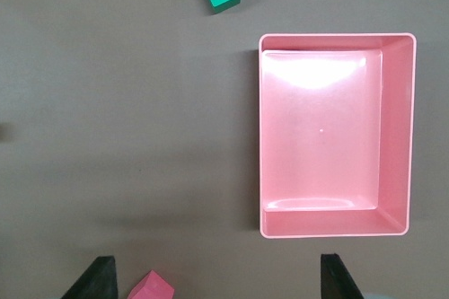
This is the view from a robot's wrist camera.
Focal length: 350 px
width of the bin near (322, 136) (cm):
25.5
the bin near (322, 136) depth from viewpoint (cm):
64.4
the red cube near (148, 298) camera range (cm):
60.8
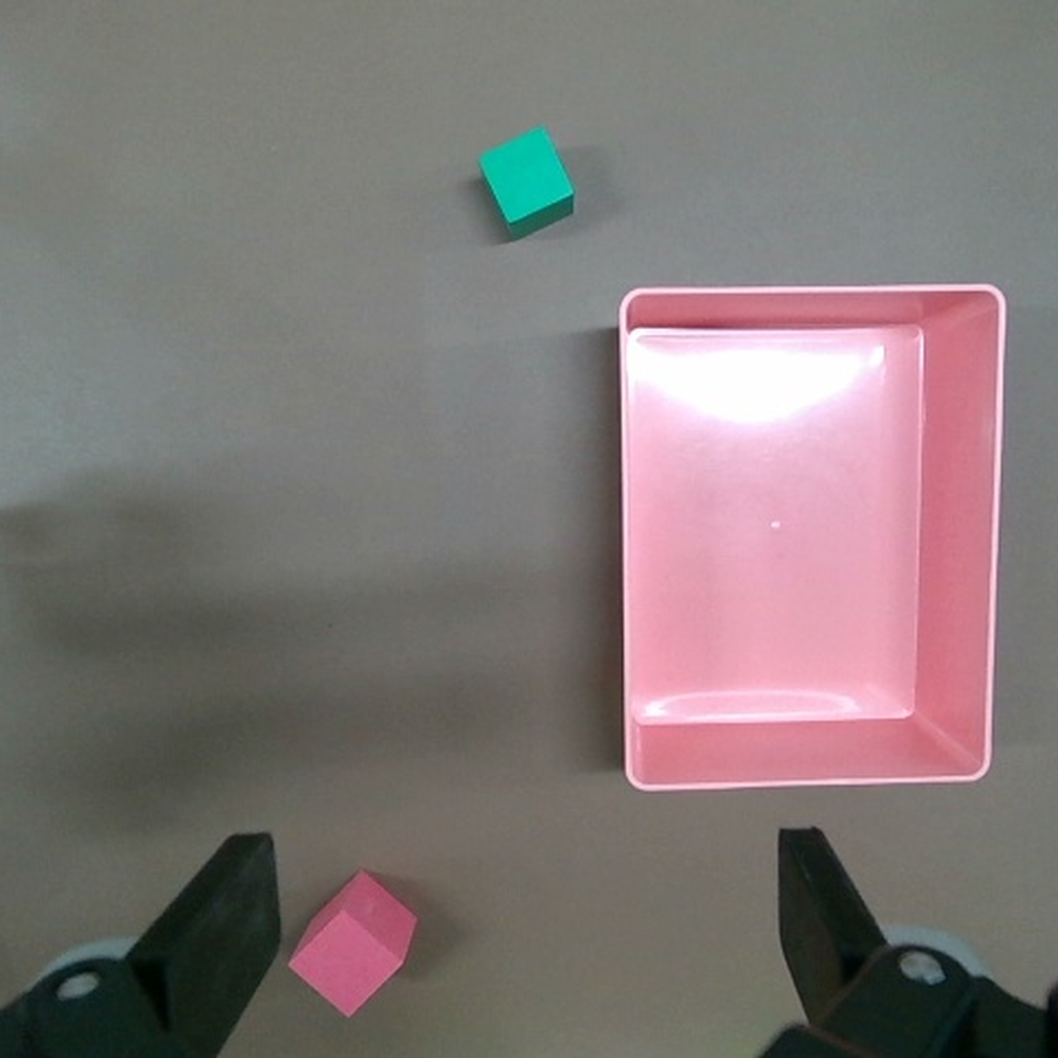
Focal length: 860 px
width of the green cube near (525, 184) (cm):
5.3
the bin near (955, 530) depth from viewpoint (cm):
59.6
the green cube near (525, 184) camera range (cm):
56.7
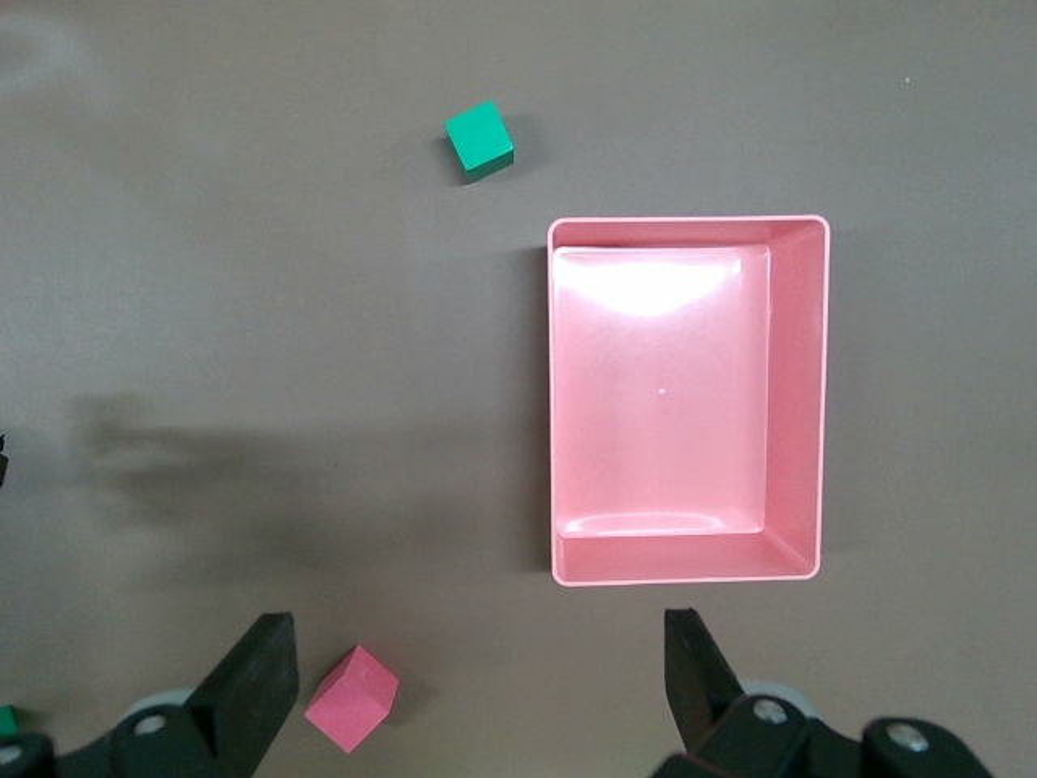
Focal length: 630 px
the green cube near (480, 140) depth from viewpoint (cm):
57.0
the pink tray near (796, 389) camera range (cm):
59.3
